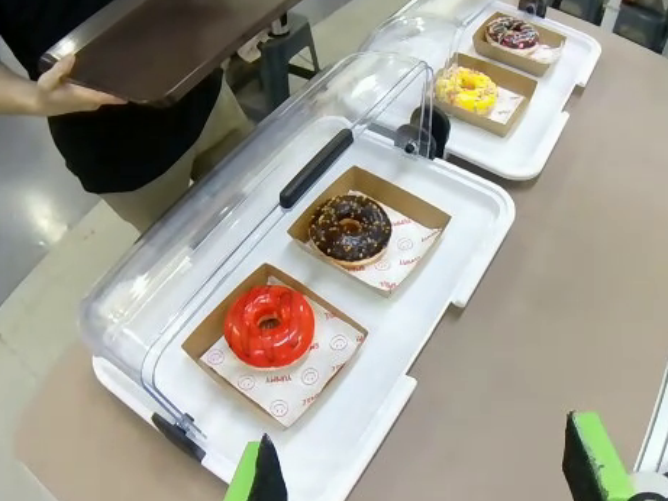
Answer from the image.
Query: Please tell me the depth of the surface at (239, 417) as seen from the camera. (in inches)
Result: Approximately 19.2 inches.
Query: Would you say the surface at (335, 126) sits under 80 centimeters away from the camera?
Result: Yep.
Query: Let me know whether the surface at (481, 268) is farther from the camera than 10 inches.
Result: Yep.
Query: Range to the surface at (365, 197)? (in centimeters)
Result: Approximately 61.7 centimeters.
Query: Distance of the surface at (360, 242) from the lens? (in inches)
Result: Approximately 22.8 inches.
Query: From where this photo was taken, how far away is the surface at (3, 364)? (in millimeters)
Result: Approximately 1486 millimeters.
